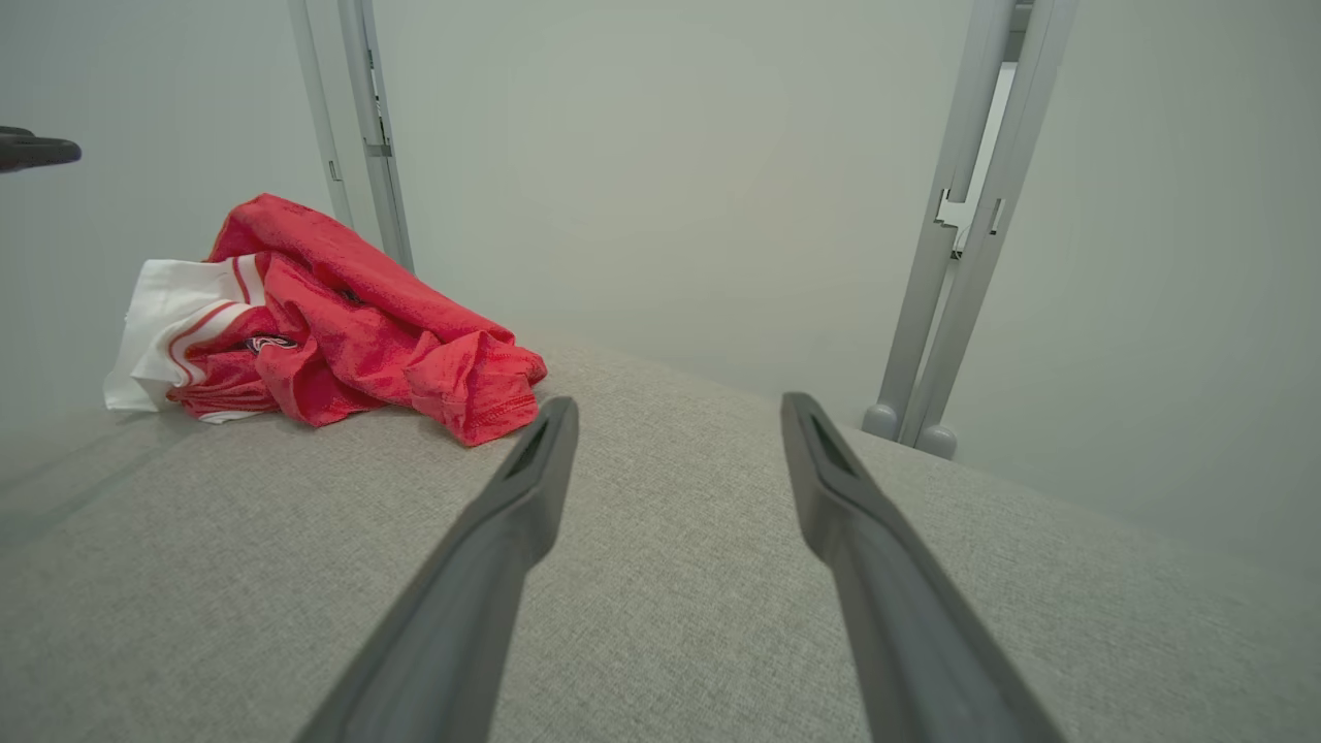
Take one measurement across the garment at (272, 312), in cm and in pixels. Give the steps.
True size ≈ 25.1 cm
Opposite edges: (134, 293), (517, 346)
Size in pixels = √((517 - 134)² + (346 - 293)²) = 387 px
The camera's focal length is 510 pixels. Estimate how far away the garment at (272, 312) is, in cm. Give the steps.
Distance = focal length · true size / size in pixels = 510 · 25.1 / 387 = 33.1 cm
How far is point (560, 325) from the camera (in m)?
0.912
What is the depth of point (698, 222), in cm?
70.1
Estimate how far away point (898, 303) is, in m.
0.596
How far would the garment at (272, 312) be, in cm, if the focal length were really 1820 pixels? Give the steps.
Distance = focal length · true size / size in pixels = 1820 · 25.1 / 387 = 118.0 cm
